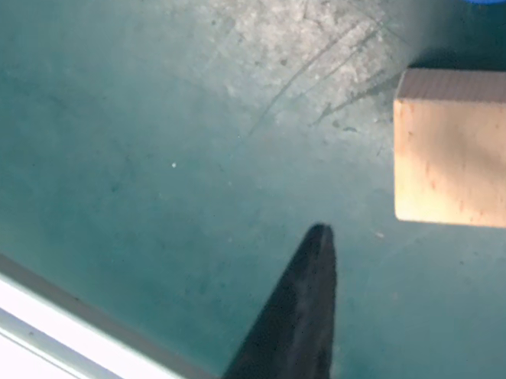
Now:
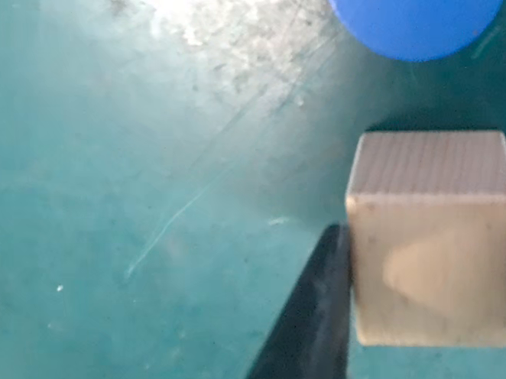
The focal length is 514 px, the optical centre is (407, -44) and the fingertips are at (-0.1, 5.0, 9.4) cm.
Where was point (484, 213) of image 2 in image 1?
[494, 117]
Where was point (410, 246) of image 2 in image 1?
[439, 140]
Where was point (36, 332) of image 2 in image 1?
[149, 199]
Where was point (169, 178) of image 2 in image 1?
[272, 85]
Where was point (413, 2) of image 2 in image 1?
out of view
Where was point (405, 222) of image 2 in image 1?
[436, 120]
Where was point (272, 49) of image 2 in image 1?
out of view
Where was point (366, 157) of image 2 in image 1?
[408, 82]
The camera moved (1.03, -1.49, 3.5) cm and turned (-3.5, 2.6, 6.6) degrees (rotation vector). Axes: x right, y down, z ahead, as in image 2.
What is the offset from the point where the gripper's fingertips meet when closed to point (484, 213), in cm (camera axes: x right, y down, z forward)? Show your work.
In image 1: (494, 117)
Lens distortion: small
Corrected for the turn = (494, 117) rotated by (3.5, -2.6, -6.6) degrees = (485, 73)
Parallax in y = 73 - 213 = -140 px
Pixels from centre = 73 - (-44) = 117 px
Depth = (focal length * move down - pixels from centre * move ahead) / parallax = (514 * (-1.49) - 117 * 3.5) / (-140) = (-765.86 - 409.5) / (-140) = -1175.36 / (-140) = 8.4 cm
Right of the camera ≈ 1.3 cm
Down from the camera ≈ 4.0 cm
Offset = (right, down, depth) - fingertips = (1.3, 4.0, 8.4) - (-0.1, 5.0, 9.4) = (1.4, -1.0, -1.0) cm
Is that point where the fingertips would close? maybe
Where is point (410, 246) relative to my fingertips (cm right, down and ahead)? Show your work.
In image 1: (439, 140)
Lens distortion: small
Corrected for the turn = (439, 140) rotated by (3.5, -2.6, -6.6) degrees = (434, 101)
Parallax in y = 101 - 246 = -145 px
Pixels from centre = 101 - (-44) = 145 px
Depth = (focal length * move down - pixels from centre * move ahead) / parallax = (514 * (-1.49) - 145 * 3.5) / (-145) = (-765.86 - 507.5) / (-145) = -1273.36 / (-145) = 8.8 cm
Right of the camera ≈ 0.0 cm
Down from the camera ≈ 4.6 cm
Offset = (right, down, depth) - fingertips = (0.0, 4.6, 8.8) - (-0.1, 5.0, 9.4) = (0.1, -0.4, -0.6) cm
Is that point where the fingertips would close? yes
